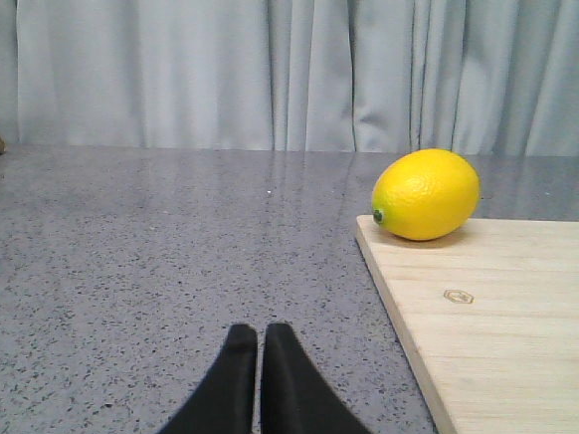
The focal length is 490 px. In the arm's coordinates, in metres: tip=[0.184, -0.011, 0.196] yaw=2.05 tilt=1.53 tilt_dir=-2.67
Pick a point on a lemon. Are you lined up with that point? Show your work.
Lemon: pixel (425, 194)
Going straight down, the gripper lands: below the picture
Gap right in the picture ~ 0.122 m
Gap up in the picture ~ 0.230 m
Picture right, in the arm's axes = (cos(yaw), sin(yaw)) = (cos(2.05), sin(2.05)) = (-0.461, 0.887)
Picture up, in the arm's axes = (-sin(yaw), cos(yaw)) = (-0.887, -0.461)
Move = gap right * picture right + gap up * picture up = 0.122 * (-0.461, 0.887) + 0.230 * (-0.887, -0.461) = (-0.260, 0.002) m
Target = tip + move = (0.184, -0.011) + (-0.260, 0.002) = (-0.076, -0.009) m
Distance to move = sqrt((-0.260)**2 + 0.002**2) = 0.260 m
Lined up (within 0.02 m)? 0.260 >= 0.02, so no
